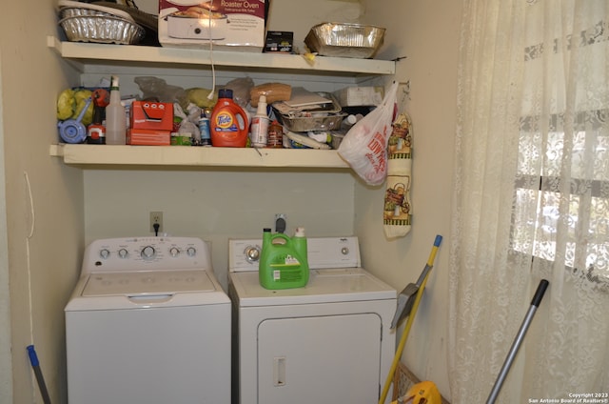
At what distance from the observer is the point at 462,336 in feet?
4.62

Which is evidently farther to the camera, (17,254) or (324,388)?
(324,388)

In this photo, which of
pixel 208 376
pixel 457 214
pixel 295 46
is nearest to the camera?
pixel 457 214

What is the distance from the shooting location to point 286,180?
2.58 m

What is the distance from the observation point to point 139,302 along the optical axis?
1.80 m

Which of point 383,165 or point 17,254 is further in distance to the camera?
point 383,165

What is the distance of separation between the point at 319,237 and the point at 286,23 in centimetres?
116

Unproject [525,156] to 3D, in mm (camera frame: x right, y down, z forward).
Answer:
(559, -114, 1188)

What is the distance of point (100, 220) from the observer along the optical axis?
2359 millimetres

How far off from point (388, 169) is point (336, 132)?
1.08ft

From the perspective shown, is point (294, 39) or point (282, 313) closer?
point (282, 313)

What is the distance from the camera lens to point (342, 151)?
1984mm

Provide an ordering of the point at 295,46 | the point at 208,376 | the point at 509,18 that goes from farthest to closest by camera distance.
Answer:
1. the point at 295,46
2. the point at 208,376
3. the point at 509,18

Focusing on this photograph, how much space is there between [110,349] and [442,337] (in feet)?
4.03

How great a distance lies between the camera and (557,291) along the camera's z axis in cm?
106

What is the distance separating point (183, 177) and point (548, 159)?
70.4 inches

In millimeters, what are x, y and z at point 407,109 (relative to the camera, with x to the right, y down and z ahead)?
(441, -396, 2008)

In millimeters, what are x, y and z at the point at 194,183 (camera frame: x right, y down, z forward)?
(-573, -97, 2451)

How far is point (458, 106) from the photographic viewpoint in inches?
59.3

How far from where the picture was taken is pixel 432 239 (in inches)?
71.6

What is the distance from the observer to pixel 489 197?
4.31 ft

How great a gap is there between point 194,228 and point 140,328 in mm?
778

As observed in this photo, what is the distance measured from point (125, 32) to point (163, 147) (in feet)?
1.54
